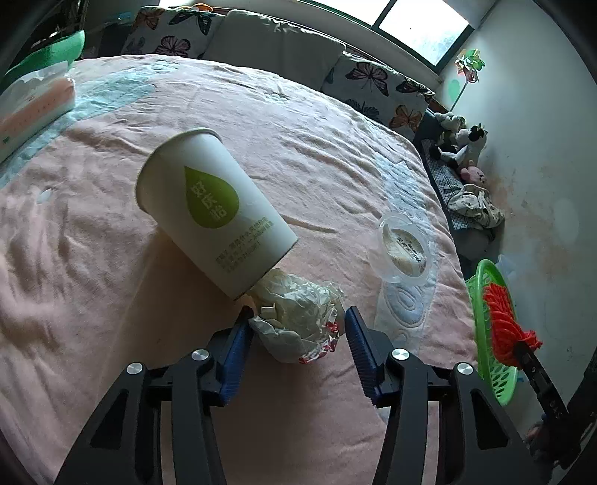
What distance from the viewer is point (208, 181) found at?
0.099 m

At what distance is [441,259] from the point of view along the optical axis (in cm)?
26.3

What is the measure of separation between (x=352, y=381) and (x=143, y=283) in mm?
156

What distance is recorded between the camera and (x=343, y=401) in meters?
0.134

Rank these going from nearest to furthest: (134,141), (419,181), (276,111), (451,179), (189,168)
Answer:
(189,168) → (134,141) → (276,111) → (419,181) → (451,179)

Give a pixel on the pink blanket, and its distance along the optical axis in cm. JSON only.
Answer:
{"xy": [112, 261], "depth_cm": 11.7}

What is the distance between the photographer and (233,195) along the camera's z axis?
0.104 metres

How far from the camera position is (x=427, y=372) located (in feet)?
0.212

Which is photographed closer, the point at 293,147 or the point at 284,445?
the point at 284,445

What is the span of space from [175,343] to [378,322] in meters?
0.154

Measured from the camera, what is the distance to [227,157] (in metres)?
0.110

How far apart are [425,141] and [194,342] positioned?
4.730 ft

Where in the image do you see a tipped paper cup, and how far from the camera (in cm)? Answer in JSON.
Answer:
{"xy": [213, 209], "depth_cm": 10.1}

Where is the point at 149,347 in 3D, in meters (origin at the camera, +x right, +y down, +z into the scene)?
(-0.086, 0.054, 0.105)

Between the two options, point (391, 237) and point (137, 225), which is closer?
point (137, 225)

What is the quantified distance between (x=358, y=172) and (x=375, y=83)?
918 millimetres

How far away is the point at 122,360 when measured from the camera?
3.68 inches

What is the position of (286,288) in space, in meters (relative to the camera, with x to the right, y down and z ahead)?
(-0.005, 0.017, 0.115)

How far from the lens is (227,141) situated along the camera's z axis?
21.4cm
